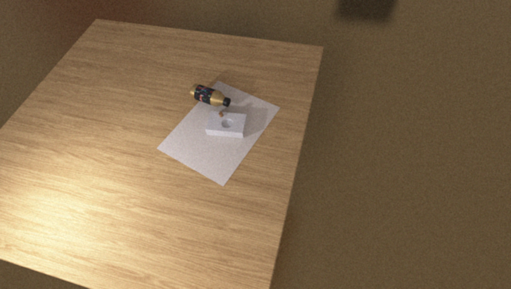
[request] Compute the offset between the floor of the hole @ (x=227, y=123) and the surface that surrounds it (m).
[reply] approx. 0.008 m
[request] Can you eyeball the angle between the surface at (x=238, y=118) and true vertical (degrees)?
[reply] approx. 90 deg
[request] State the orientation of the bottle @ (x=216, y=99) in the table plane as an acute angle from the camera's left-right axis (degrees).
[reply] approx. 26 deg
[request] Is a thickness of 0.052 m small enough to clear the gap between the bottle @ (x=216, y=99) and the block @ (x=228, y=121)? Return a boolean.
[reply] false
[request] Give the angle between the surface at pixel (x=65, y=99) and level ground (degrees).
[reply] approx. 0 deg
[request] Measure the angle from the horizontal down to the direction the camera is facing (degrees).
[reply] approx. 57 deg
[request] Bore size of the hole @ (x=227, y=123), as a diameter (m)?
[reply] approx. 0.037 m
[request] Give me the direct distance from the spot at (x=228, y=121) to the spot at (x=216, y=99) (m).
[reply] approx. 0.087 m
